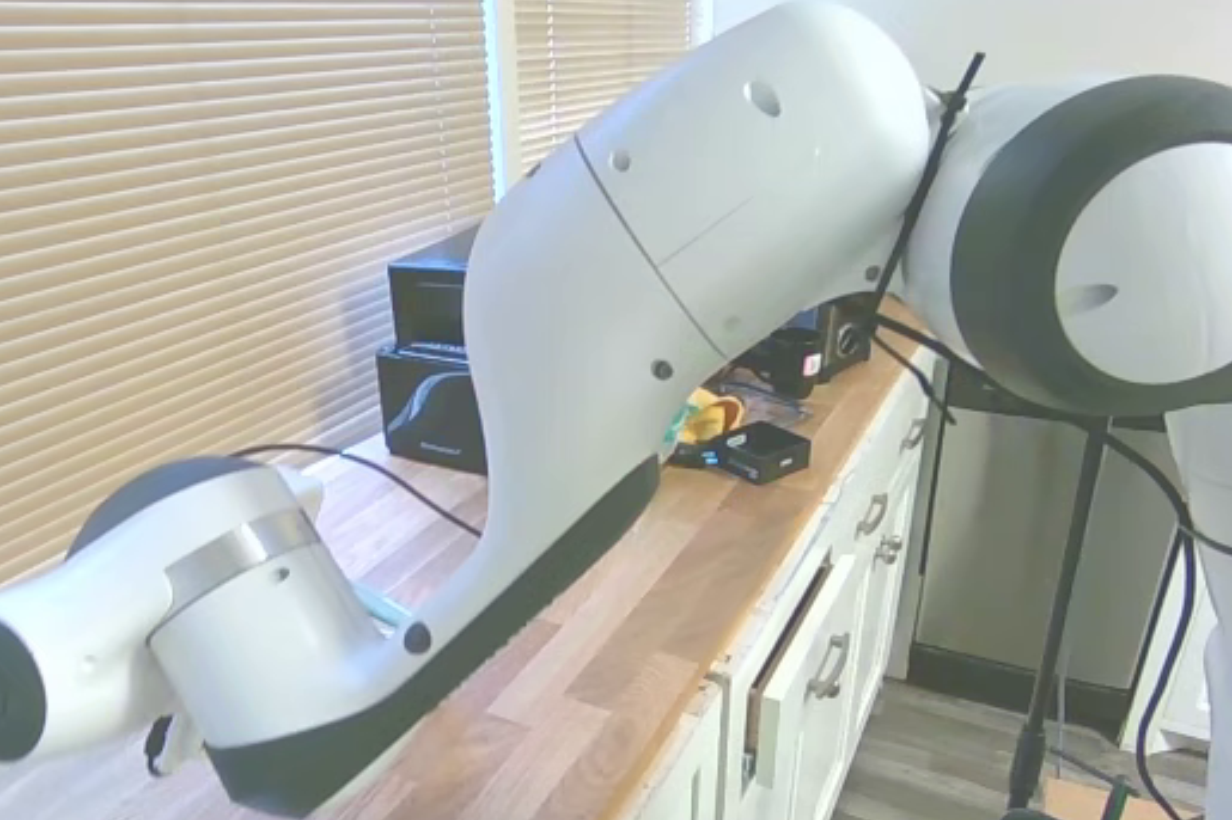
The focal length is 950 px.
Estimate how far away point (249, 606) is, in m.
0.422
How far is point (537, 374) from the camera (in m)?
0.346
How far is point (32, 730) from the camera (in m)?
0.406
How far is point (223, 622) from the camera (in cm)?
42.0
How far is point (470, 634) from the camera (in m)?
0.391
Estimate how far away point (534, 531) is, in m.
0.370
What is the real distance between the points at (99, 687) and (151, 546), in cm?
6.8
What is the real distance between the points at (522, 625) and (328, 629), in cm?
9.9
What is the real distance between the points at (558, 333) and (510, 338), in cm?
1.9
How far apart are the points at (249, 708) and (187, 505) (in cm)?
9.5
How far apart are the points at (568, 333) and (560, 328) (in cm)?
0.3
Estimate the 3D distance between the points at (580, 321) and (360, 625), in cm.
19.5
